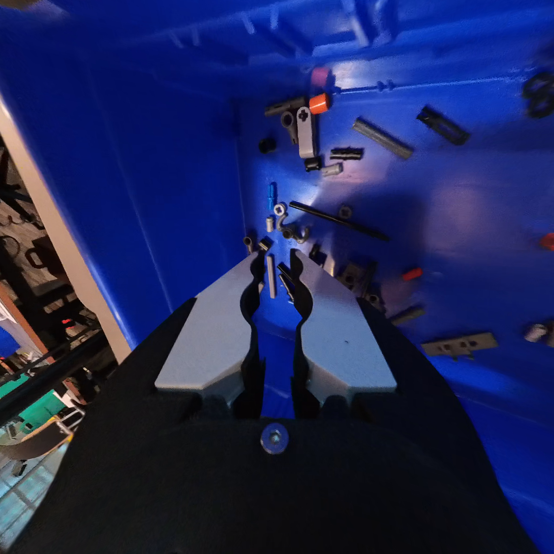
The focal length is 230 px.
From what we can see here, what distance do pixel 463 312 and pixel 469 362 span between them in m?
0.041

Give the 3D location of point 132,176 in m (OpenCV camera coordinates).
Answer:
(-0.063, -0.044, 0.101)

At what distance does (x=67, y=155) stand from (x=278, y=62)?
0.262 feet

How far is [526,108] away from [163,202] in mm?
158

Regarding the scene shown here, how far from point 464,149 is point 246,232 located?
13.3cm

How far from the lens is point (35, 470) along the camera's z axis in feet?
15.337

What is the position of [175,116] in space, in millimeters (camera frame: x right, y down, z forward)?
(-48, -76, 110)

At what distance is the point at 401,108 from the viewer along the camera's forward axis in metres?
0.106

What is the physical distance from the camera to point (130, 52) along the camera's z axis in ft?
0.251

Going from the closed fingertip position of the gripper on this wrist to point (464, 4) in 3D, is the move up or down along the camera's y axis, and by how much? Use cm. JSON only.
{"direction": "up", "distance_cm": 4.3}

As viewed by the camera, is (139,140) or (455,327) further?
(455,327)

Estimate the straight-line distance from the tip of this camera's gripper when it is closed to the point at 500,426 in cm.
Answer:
18.6

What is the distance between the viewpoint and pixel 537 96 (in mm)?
87

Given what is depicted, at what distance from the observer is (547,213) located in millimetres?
103

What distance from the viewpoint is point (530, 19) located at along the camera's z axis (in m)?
0.055

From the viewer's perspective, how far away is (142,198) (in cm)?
10.7

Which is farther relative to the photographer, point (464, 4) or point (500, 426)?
point (500, 426)

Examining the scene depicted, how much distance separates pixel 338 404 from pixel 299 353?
18mm

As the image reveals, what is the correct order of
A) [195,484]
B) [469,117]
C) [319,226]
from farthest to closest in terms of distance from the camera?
1. [319,226]
2. [469,117]
3. [195,484]

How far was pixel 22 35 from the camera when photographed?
0.064 m

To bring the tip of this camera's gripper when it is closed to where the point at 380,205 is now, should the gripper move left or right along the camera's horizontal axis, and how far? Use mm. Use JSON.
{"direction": "right", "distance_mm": 58}

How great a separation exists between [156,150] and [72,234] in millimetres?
51

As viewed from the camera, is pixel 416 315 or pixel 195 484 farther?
pixel 416 315

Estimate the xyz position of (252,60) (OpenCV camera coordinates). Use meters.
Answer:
(-0.008, -0.074, 0.079)

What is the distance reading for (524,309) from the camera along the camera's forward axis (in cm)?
12.5

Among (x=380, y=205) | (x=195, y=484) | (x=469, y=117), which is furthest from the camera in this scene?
(x=380, y=205)

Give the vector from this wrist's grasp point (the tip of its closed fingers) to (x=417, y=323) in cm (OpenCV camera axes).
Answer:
(9.3, 4.6, 0.3)
